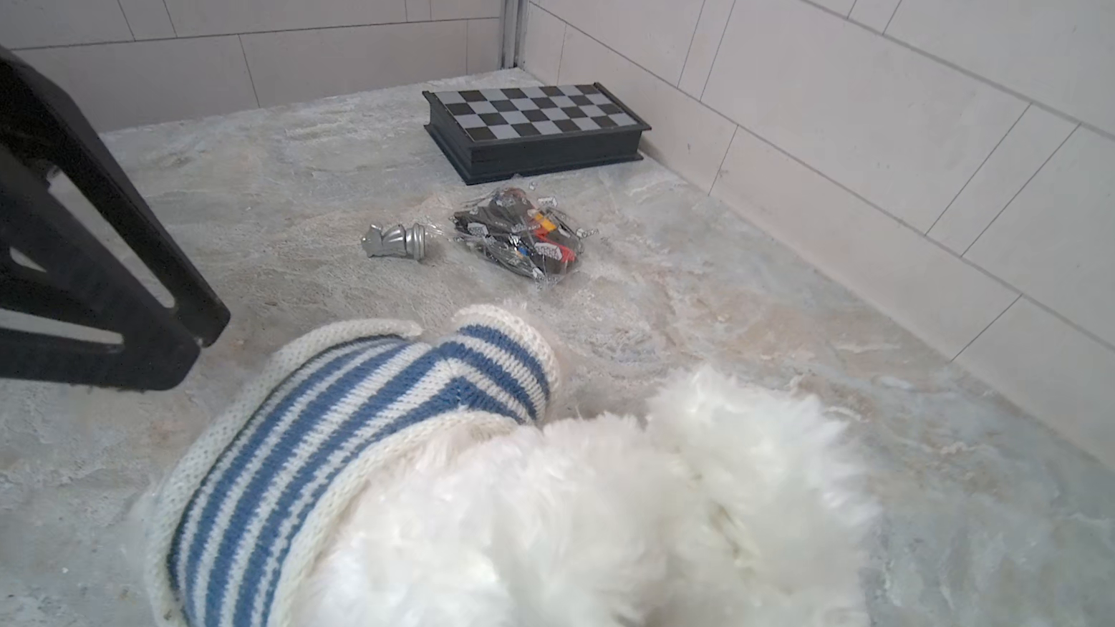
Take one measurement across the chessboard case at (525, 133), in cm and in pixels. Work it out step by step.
True size ≈ 26.1 cm
Opposite edges: (433, 138), (650, 128)
Size in the image = √((650 − 433)² + (138 − 128)²) = 217 px
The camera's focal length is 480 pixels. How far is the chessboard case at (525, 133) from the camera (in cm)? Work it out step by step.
Depth = focal length × true size / size in the image = 480 × 26.1 / 217 = 57.7 cm
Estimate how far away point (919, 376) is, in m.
0.465
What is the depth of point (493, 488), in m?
0.108
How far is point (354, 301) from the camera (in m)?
0.391
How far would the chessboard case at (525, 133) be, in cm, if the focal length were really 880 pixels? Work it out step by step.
Depth = focal length × true size / size in the image = 880 × 26.1 / 217 = 105.8 cm
